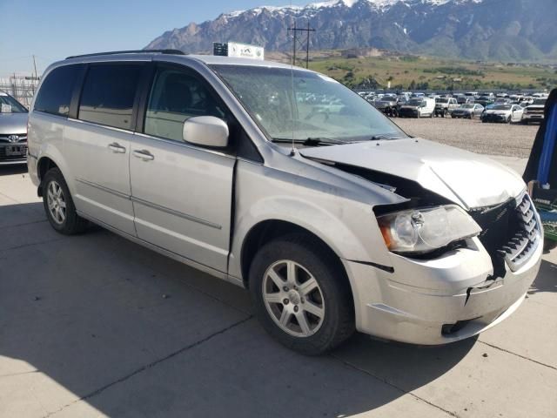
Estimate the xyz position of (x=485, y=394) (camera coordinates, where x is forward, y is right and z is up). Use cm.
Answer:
(277, 119, -107)

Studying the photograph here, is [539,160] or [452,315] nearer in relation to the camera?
[452,315]

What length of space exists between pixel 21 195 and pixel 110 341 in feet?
16.9

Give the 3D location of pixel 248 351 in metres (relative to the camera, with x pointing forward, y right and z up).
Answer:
(3.15, -0.20, -0.93)

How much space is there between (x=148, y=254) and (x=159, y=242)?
103 centimetres

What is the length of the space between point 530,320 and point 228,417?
251 cm

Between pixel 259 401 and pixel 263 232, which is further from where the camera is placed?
pixel 263 232

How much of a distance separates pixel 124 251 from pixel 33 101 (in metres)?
2.21

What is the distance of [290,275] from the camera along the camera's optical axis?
118 inches

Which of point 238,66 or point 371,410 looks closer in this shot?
point 371,410

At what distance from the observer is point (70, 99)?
4.86m

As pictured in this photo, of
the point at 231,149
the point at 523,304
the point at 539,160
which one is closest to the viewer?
the point at 231,149

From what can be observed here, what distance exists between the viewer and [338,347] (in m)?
3.17

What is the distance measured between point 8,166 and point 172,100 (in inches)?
302

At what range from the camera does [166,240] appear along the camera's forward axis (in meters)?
3.80

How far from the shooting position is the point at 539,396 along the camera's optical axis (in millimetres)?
2762

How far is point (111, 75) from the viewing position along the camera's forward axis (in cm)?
436

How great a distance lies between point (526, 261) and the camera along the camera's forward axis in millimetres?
2963

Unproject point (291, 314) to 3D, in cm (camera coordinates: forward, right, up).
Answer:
(309, 8, -68)

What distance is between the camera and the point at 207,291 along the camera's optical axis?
4059 millimetres

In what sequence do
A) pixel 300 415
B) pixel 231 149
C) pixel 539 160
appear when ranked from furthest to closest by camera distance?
1. pixel 539 160
2. pixel 231 149
3. pixel 300 415

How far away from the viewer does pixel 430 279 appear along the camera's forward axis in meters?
2.50

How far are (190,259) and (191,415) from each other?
52.9 inches
